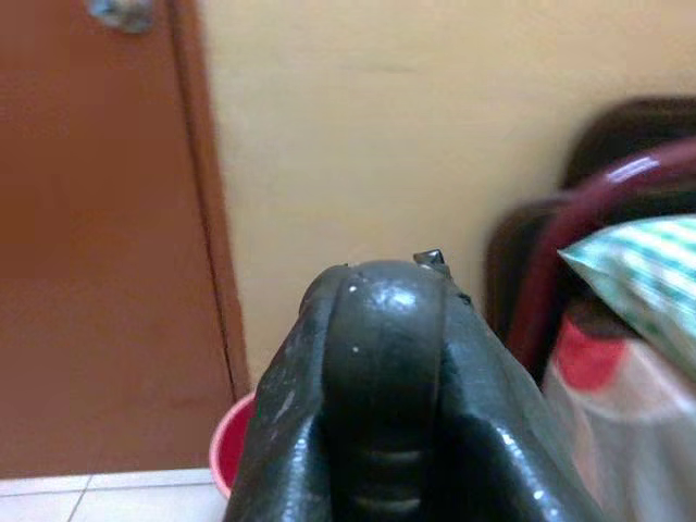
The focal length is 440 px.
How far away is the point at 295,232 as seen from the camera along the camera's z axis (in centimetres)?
73.9

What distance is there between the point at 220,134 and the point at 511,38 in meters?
0.435

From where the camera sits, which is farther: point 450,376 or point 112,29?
point 112,29

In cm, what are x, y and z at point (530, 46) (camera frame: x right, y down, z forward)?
(25.1, -28.8, 62.0)

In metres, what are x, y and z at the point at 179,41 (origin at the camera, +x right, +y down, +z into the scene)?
(-0.228, -0.284, 0.596)

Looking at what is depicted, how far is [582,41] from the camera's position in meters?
0.621

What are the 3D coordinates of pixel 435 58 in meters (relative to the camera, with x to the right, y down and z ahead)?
(0.120, -0.272, 0.619)

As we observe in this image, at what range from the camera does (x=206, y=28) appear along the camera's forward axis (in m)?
0.595

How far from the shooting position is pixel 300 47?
1.996 ft

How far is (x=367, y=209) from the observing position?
2.365ft

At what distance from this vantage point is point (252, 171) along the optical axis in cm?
68.9

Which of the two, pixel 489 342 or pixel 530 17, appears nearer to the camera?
pixel 489 342

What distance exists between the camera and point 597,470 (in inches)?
20.73

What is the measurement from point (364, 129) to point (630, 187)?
364mm

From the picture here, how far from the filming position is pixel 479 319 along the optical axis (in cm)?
7.5

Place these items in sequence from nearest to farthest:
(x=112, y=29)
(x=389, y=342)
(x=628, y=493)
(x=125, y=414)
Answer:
(x=389, y=342)
(x=628, y=493)
(x=112, y=29)
(x=125, y=414)

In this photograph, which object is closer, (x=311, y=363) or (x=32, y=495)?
(x=311, y=363)

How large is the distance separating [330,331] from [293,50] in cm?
62.3

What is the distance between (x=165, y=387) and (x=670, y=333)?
832mm

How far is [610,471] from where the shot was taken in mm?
507

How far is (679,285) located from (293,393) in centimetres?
51.4

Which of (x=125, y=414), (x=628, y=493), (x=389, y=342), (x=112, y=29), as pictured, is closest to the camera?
(x=389, y=342)

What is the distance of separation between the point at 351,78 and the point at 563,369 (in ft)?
1.640
